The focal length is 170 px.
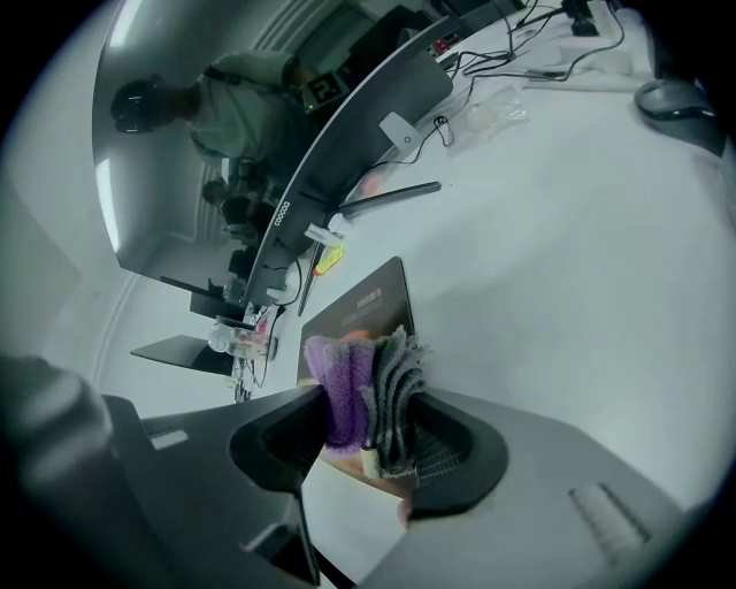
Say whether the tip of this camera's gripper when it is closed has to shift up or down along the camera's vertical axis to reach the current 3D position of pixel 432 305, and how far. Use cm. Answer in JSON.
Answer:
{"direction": "up", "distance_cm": 4.8}

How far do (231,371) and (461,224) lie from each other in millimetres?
712

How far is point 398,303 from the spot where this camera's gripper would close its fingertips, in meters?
0.070

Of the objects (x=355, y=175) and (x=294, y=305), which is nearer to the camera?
(x=355, y=175)

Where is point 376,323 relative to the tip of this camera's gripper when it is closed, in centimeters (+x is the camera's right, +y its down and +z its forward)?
(1.4, -2.9, 5.2)

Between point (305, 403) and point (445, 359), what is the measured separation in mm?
85

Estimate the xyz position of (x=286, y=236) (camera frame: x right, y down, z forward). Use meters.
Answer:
(-0.157, -0.118, 0.305)

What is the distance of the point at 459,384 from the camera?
0.089 metres

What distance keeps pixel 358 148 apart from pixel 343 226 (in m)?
0.128

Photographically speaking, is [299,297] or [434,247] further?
[299,297]

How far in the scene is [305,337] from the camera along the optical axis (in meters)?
0.285

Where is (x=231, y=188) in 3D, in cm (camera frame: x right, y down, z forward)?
(-17.8, -14.3, 16.9)

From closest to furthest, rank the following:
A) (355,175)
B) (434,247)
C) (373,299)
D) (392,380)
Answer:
1. (392,380)
2. (434,247)
3. (373,299)
4. (355,175)

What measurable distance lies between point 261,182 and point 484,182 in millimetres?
244

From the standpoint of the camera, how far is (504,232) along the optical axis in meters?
0.092

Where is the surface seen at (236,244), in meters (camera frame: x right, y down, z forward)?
(-0.220, -0.089, 0.242)

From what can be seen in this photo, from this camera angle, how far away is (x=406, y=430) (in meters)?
0.087

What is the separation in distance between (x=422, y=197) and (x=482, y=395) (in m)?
0.182

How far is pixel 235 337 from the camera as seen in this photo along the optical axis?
37.1 cm

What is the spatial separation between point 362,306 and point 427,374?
9.7 centimetres

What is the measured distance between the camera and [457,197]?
129mm

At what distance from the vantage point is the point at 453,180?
0.136 meters

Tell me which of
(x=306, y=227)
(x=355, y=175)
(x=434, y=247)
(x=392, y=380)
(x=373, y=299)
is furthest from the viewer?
(x=306, y=227)

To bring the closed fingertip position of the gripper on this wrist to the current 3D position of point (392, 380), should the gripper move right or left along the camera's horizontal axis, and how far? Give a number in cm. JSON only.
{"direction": "right", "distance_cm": 2.1}

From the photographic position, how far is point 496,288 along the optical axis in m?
0.090

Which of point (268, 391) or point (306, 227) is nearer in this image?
point (306, 227)

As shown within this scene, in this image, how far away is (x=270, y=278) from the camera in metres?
0.492
